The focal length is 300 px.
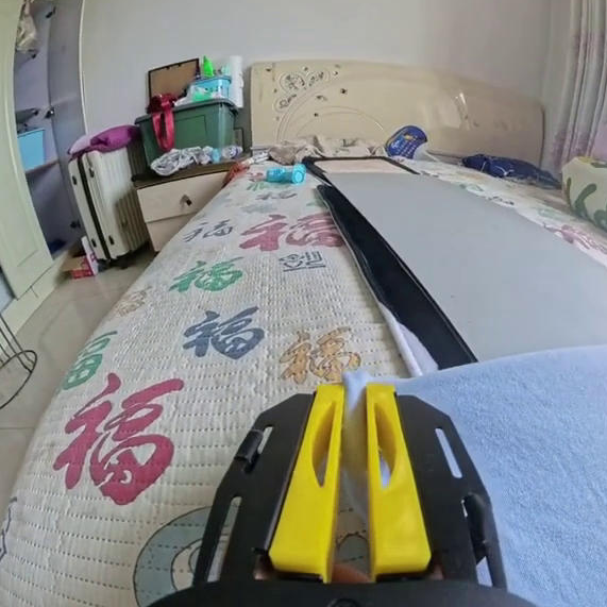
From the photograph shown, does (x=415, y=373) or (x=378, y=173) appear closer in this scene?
(x=415, y=373)

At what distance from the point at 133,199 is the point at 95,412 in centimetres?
216.4

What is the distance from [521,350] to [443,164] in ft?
6.703

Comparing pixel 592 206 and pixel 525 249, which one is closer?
pixel 525 249

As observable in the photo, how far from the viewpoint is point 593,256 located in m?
0.555

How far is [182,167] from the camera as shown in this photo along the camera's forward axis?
1.708 meters

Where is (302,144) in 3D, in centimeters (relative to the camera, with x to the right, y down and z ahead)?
(-3.6, -103.0, 183.2)

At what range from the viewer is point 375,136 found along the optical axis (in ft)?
6.935

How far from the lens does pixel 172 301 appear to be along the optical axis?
1.455 feet

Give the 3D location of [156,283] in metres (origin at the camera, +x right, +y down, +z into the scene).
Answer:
(-0.268, -0.047, 0.525)

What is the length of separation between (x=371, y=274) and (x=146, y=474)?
36.5cm

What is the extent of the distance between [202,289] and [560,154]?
9.339ft

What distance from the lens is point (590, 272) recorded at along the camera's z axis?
45.4 cm

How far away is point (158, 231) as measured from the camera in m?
1.878

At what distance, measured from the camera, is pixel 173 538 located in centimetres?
15.4

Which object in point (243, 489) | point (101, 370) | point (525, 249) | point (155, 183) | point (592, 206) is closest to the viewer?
point (243, 489)

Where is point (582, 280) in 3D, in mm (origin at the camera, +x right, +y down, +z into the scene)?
(525, -82, 419)

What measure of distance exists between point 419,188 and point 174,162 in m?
1.427

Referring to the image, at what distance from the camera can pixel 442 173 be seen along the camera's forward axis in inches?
57.71

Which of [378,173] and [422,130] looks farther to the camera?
[422,130]

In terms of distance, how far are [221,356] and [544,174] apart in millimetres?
2660

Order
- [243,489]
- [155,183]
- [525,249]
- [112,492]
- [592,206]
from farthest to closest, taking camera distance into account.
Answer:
[155,183] > [592,206] > [525,249] > [112,492] > [243,489]

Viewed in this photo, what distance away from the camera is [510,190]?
130.4 centimetres
